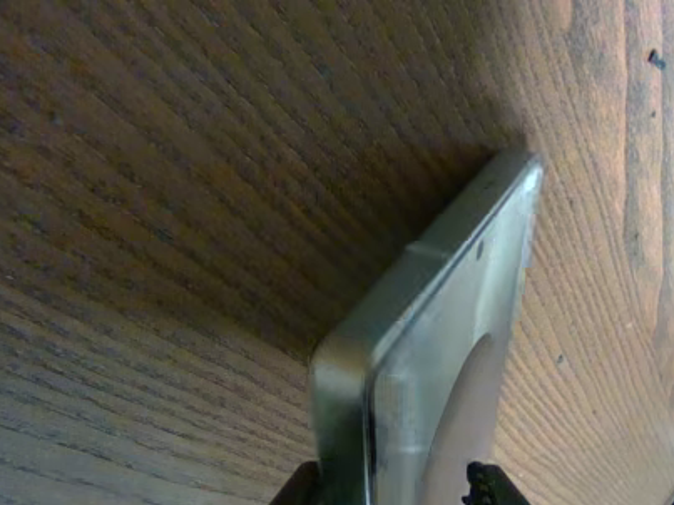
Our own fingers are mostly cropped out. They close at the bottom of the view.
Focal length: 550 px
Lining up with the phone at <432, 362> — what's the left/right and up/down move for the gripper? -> Move 0.1 inches right and 0.7 inches up.
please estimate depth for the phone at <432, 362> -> Approximately 3.9 inches.
